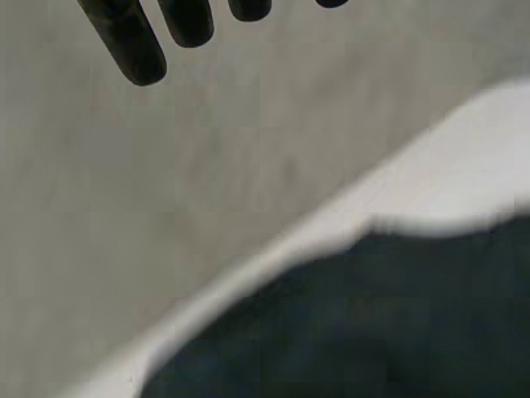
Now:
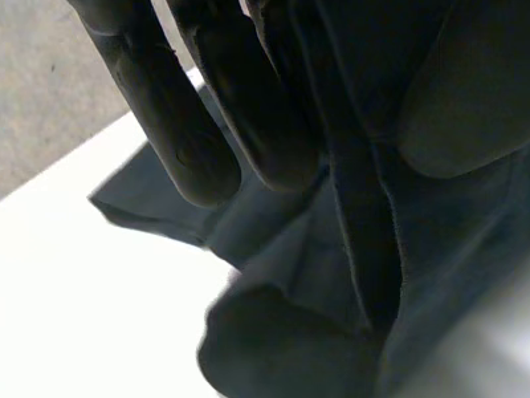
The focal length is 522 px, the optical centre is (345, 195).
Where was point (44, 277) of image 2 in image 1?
out of view
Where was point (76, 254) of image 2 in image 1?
out of view
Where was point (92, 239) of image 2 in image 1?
out of view
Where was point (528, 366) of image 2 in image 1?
out of view
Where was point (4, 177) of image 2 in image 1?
out of view
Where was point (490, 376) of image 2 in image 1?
out of view
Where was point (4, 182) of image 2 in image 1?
out of view
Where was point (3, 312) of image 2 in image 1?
out of view
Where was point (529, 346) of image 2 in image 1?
out of view
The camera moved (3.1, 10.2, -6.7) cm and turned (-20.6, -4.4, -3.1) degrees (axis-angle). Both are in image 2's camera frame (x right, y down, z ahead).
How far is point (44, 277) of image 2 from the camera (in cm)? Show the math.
Match in image 1: out of view, so can't triangulate
Depth by eye ≈ 50.7 cm
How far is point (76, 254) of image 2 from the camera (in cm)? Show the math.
Match in image 1: out of view, so can't triangulate
Depth by eye ≈ 51.8 cm
